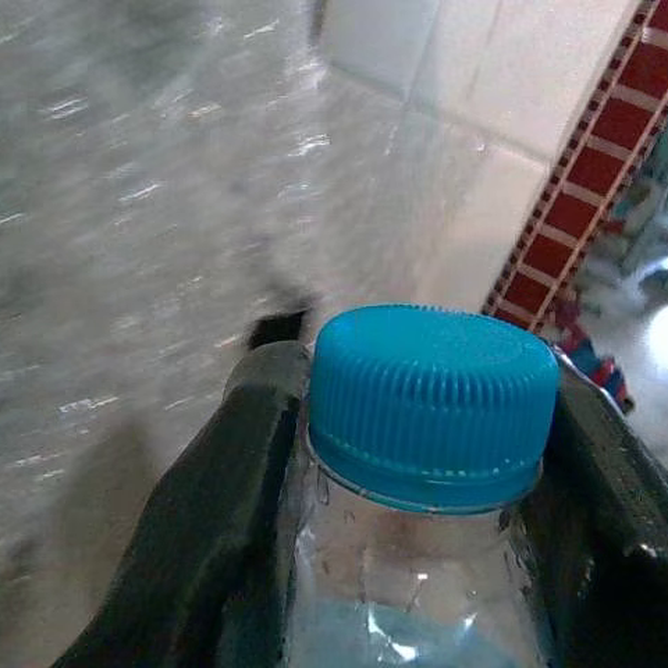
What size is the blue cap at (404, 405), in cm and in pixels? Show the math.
Physical span ≈ 2.9 cm
Endpoints: (310, 392), (549, 427)
Span in pixels = √((549 - 310)² + (427 - 392)²) = 242 px
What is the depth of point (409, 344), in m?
0.067
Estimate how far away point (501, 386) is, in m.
0.060
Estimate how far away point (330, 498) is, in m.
0.069
